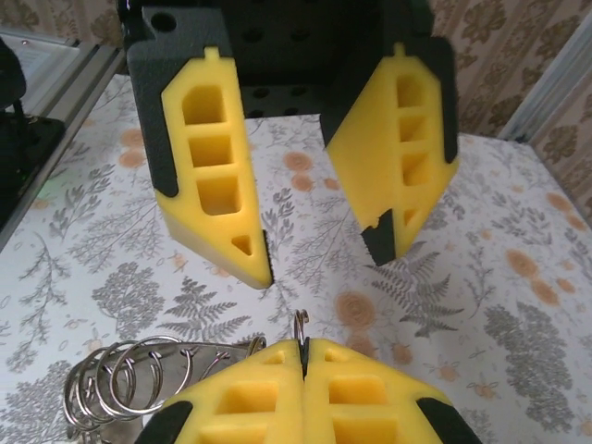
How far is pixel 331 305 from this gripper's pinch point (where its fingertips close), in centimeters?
25.8

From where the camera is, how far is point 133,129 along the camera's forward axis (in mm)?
454

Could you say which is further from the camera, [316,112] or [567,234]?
[567,234]

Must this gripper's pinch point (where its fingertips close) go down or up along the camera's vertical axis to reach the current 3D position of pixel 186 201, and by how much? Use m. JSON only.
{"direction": "up", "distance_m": 0.041}

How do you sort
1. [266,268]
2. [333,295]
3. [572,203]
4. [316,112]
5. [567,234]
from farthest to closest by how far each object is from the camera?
[572,203], [567,234], [333,295], [316,112], [266,268]

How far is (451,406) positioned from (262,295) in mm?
284

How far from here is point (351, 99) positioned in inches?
5.18

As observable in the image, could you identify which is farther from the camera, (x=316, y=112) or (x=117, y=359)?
(x=117, y=359)

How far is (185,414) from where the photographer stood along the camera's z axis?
61mm

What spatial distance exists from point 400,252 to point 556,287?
42.0 centimetres

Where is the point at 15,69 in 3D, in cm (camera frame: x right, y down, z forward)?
(-23.8, -12.7, 30.0)

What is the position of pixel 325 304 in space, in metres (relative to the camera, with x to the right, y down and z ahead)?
(0.025, 0.079, 0.345)

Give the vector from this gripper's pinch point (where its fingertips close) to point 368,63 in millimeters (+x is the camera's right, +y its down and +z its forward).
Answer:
(22, -87, 24)

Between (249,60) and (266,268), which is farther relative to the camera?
(249,60)

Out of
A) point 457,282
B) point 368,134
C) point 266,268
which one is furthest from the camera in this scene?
point 457,282

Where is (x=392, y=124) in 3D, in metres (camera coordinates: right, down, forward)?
(0.029, -0.030, 0.110)

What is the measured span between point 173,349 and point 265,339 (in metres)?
0.073

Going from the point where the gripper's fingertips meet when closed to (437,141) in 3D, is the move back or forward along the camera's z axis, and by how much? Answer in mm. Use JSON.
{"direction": "forward", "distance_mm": 20}

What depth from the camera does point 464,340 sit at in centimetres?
35.0

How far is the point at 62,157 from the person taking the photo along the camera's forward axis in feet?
1.306

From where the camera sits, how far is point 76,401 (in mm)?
241

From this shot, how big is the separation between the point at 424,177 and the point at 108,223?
1.084 feet

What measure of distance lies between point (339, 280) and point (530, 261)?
259 mm

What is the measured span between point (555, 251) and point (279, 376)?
1.713 feet

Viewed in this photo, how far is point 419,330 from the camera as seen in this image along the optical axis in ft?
1.140

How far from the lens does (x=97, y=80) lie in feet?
1.666

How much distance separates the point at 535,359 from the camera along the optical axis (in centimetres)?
35.2
